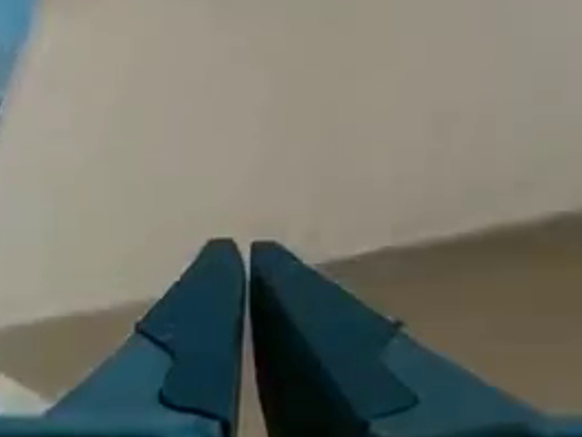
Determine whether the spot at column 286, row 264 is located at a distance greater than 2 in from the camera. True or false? True.
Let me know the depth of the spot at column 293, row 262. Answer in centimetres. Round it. Roughly 10 cm from the viewpoint.
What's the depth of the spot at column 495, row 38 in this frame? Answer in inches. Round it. 7 in from the camera.
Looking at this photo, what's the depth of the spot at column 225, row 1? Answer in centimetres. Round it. About 23 cm from the camera.
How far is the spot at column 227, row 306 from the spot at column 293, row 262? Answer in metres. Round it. Just about 0.02 m.
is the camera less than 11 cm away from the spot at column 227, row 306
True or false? True.
